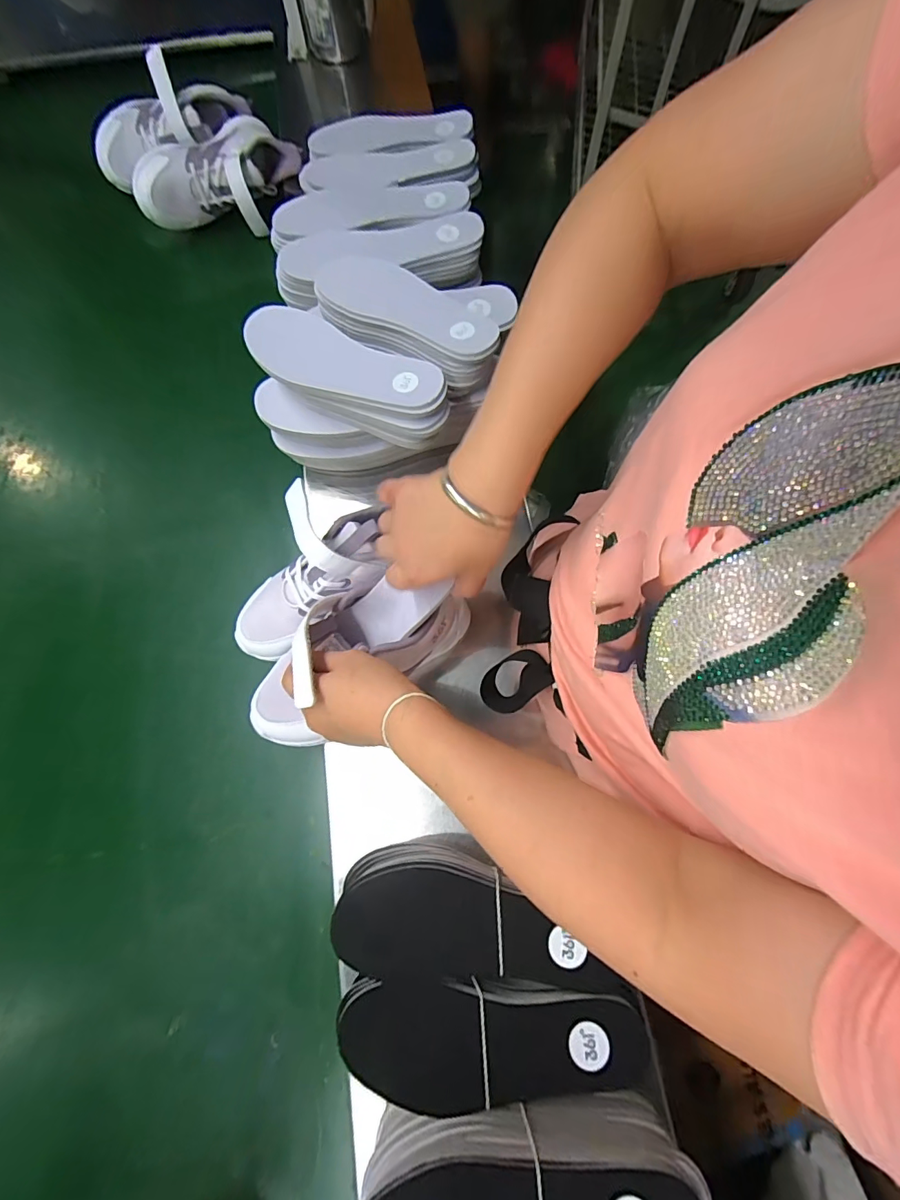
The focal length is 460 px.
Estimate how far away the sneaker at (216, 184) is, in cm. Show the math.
Edge pixels: (132, 176), (298, 176)
Actual span parallel to the image plane: about 22.7 cm
Span in the image = 298 - 132 = 166 px
Distance from the camera = focal length * actual span / span in the image = 460 * 22.7 / 166 = 62.9 cm
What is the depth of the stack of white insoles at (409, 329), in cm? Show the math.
Edge pixels: (318, 273), (492, 361)
Actual span parallel to the image plane: about 19.3 cm
Span in the image = sqrt((492 - 318)^2 + (361 - 273)^2) = 195 px
Distance from the camera = focal length * actual span / span in the image = 460 * 19.3 / 195 = 45.5 cm
